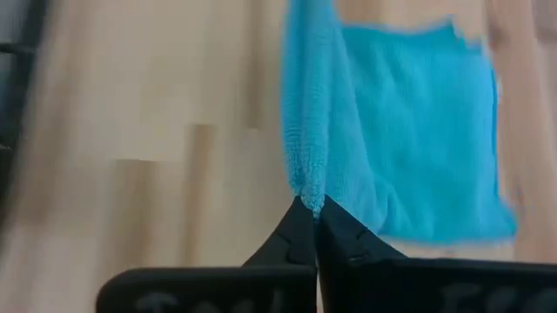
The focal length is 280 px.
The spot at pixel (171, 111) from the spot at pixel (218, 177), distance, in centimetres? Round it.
5 centimetres
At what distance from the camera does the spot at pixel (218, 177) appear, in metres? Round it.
0.18 metres
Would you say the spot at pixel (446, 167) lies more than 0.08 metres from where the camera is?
yes
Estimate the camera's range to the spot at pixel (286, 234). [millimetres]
73 millimetres
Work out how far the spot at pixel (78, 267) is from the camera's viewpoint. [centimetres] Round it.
16 centimetres
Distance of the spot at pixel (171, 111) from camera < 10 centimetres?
no
